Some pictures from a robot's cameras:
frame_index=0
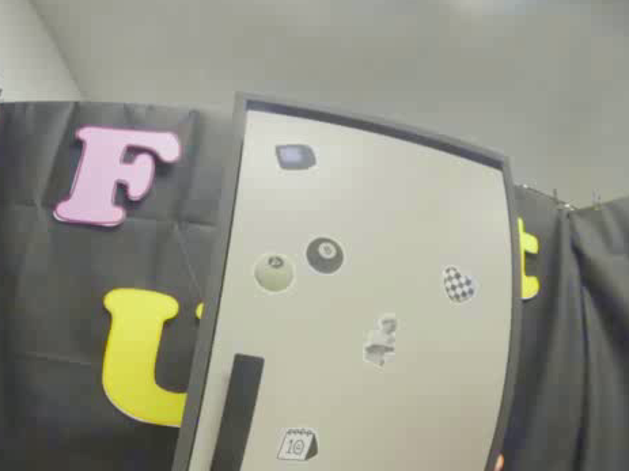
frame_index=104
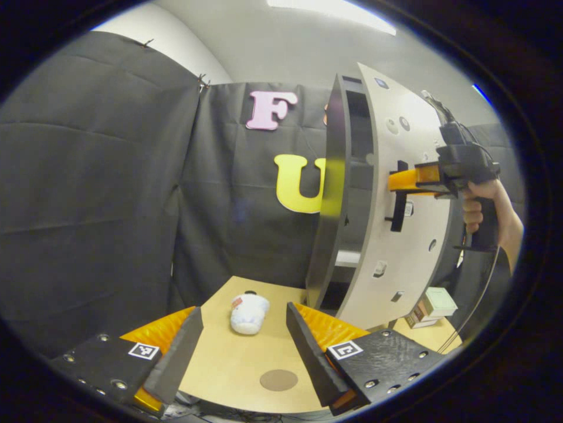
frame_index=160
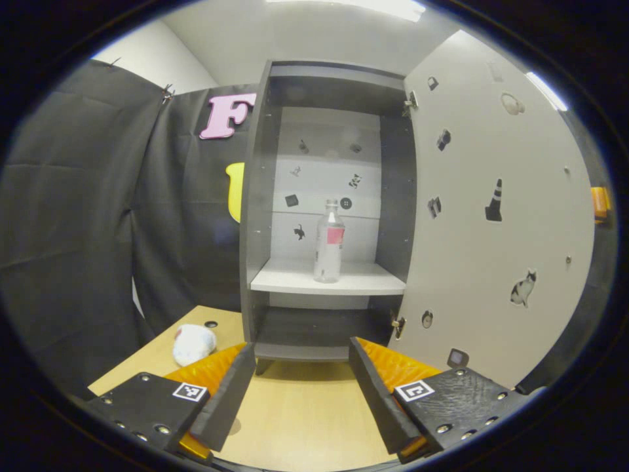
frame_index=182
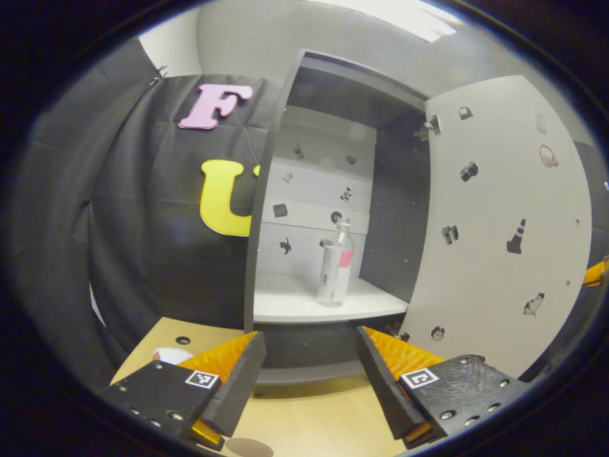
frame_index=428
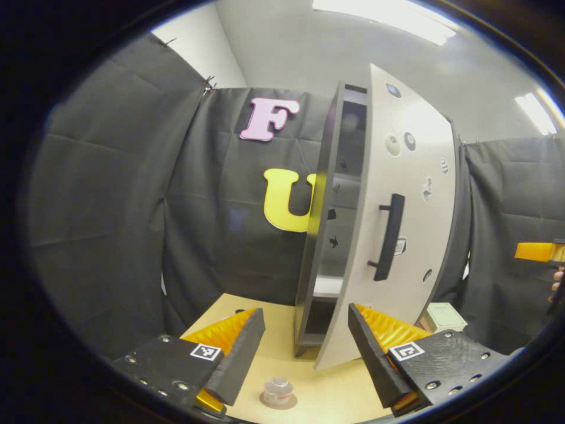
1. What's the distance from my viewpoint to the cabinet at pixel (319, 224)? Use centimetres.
41.0 centimeters
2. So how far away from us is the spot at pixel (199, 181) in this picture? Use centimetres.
88.2 centimeters
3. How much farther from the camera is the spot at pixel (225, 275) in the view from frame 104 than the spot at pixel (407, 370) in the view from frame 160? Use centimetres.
87.4 centimeters
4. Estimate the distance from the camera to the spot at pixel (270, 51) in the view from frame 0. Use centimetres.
212.1 centimeters
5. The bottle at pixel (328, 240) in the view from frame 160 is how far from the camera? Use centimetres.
45.9 centimeters
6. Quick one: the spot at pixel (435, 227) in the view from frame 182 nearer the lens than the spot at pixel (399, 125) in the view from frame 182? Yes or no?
yes
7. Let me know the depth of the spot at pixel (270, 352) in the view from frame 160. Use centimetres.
44.6 centimeters
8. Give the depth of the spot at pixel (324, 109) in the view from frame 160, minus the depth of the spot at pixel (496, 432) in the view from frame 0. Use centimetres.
20.9 centimeters
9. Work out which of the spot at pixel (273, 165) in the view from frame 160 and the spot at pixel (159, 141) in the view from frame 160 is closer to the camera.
the spot at pixel (273, 165) in the view from frame 160
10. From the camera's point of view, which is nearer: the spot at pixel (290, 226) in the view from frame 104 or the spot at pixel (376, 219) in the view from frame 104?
the spot at pixel (376, 219) in the view from frame 104
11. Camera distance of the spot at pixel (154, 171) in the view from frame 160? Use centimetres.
76.6 centimeters
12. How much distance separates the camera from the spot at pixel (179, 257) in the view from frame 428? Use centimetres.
87.2 centimeters
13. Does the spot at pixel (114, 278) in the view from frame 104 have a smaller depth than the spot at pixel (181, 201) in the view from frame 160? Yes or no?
yes
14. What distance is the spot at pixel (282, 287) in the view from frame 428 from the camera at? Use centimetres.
88.3 centimeters
